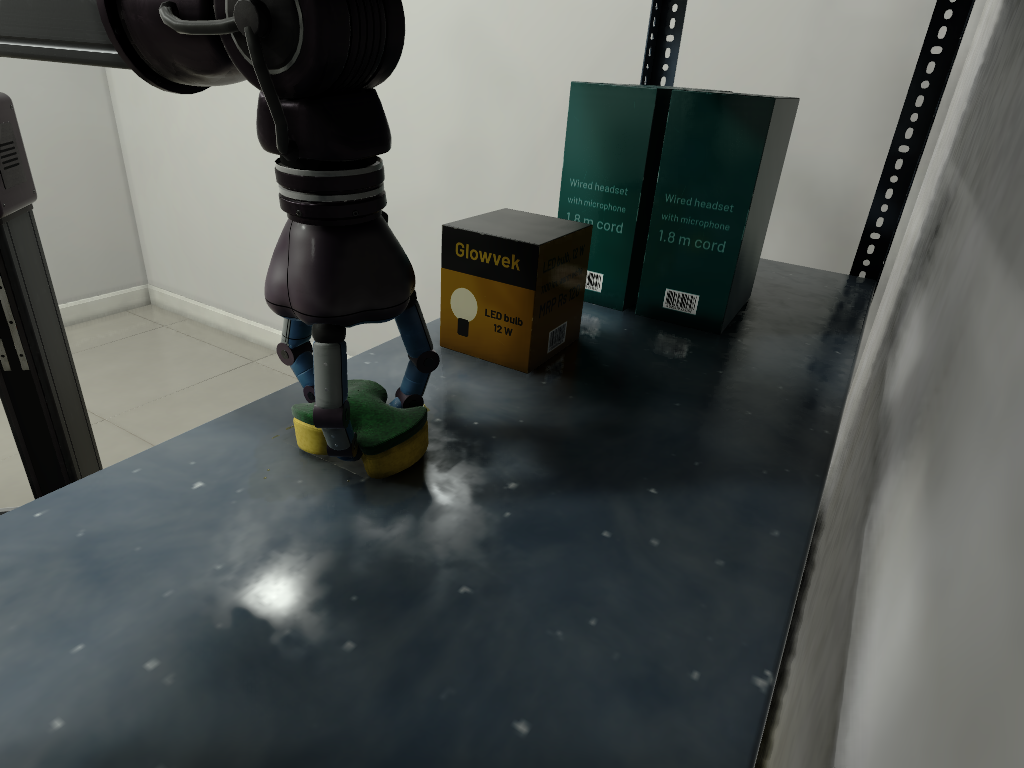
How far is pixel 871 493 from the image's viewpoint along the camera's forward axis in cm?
46.8

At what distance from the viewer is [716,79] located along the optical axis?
1.47 m

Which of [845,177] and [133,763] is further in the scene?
[845,177]

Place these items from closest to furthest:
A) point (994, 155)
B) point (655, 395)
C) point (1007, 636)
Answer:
1. point (1007, 636)
2. point (994, 155)
3. point (655, 395)

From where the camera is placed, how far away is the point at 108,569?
0.33 metres

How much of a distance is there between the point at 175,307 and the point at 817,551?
3.00 metres

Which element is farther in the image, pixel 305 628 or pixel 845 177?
pixel 845 177

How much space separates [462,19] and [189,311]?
193.9 centimetres

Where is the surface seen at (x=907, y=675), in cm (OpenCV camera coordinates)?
(13.4, 9.9, 21.2)

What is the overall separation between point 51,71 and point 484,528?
306.6cm

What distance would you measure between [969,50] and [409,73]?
1.40 m

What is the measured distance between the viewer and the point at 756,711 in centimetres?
27.7

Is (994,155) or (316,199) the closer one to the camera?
(316,199)

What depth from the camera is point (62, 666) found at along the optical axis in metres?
0.27

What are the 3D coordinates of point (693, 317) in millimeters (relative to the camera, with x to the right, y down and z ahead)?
(203, -74, 699)

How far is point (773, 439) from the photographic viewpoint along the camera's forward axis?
1.621 ft

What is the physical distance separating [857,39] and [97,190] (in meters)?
2.92

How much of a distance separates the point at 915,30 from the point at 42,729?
1.65 m

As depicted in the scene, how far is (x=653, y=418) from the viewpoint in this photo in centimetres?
51.1

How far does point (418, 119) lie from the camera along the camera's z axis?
192.6 centimetres

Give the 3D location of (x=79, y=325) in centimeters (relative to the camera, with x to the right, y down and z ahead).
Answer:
(-193.5, -26.2, 279.5)

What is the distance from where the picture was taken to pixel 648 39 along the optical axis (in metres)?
0.96

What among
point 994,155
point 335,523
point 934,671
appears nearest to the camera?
point 934,671
